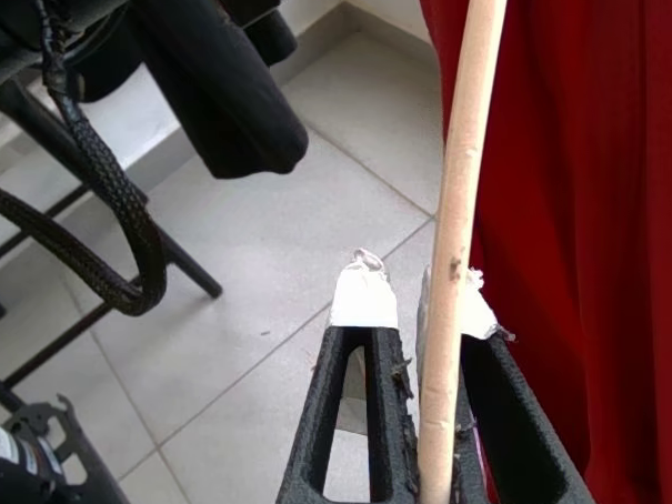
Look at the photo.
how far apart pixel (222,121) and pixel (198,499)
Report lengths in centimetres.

71.9

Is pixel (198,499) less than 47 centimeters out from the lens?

nope

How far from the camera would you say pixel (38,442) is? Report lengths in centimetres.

61.2

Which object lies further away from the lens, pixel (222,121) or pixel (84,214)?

pixel (84,214)

